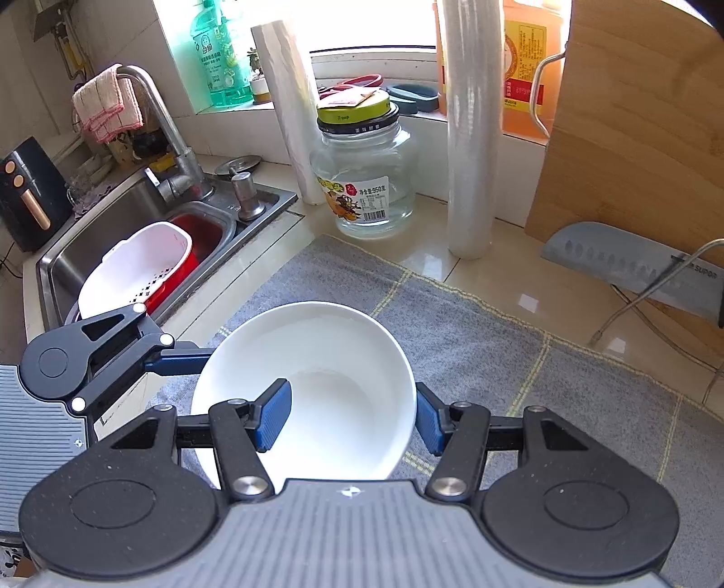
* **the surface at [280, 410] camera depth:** 5 inches
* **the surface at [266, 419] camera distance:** 4 inches
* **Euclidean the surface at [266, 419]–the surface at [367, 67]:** 20 inches
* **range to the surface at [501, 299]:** 11 inches
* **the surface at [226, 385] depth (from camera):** 6 inches
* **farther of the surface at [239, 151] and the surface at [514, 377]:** the surface at [239, 151]
